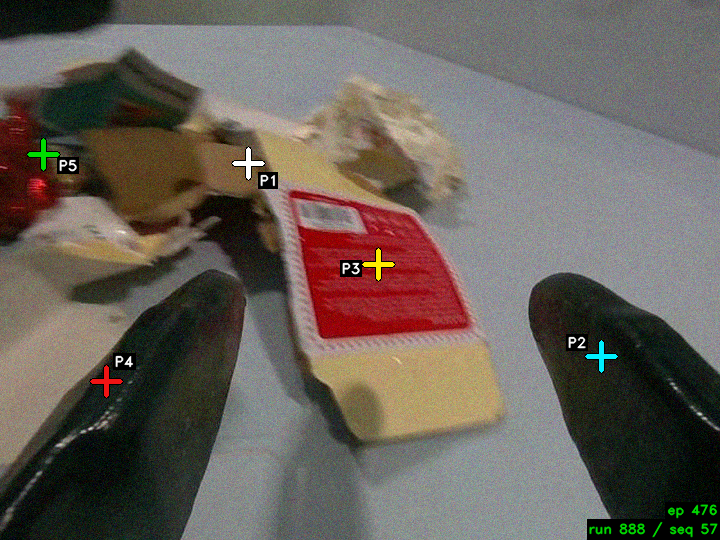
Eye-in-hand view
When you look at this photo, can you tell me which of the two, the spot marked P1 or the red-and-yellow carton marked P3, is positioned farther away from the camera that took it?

It's the spot marked P1.

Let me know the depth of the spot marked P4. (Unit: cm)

6.2cm or so.

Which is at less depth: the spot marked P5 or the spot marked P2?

Pretty sure it's the spot marked P2.

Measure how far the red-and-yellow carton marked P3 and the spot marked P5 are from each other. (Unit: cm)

Just about 16.9cm.

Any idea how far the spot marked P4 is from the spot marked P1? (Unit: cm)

Looks like 18.8cm.

